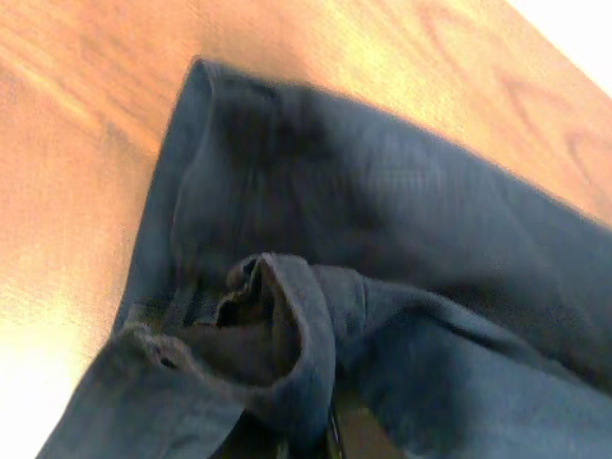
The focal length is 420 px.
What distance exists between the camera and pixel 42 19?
0.241 meters

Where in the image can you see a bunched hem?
(278, 333)

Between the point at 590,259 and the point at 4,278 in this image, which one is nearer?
the point at 4,278

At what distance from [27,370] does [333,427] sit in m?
0.211

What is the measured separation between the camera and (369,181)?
30.1cm

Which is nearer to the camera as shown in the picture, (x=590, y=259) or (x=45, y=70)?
(x=45, y=70)

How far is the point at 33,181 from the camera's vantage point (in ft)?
0.737

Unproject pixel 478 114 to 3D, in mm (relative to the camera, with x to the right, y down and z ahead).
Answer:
(158, -106, 378)

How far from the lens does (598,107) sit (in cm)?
46.0

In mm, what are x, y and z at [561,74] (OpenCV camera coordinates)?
(275, -167, 442)

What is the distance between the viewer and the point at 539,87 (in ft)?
1.386

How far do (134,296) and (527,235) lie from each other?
0.324 meters

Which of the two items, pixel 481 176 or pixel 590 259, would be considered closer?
pixel 481 176

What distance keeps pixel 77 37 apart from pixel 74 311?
16.2 centimetres

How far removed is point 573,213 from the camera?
0.401 m

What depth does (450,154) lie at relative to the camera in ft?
1.137

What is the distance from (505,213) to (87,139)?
12.88 inches

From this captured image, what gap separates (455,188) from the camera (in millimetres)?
340
